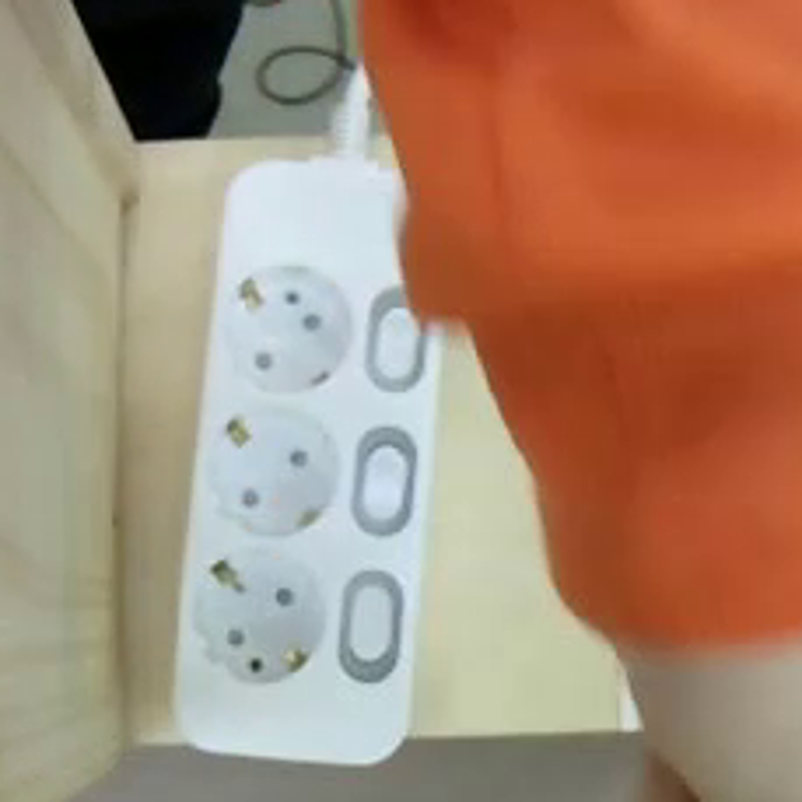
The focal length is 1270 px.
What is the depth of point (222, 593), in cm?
36.6
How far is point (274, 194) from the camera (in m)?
0.373
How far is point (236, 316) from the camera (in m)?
0.376
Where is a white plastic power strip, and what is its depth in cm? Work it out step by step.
Pixel: (316, 418)
Edge pixels: (288, 759), (338, 155)
Apparent size = sqrt((338 - 288)^2 + (759 - 155)^2) = 606 px
Actual size: about 18.2 cm
Depth = focal length * actual size / apparent size = 1270 * 18.2 / 606 = 38.1 cm
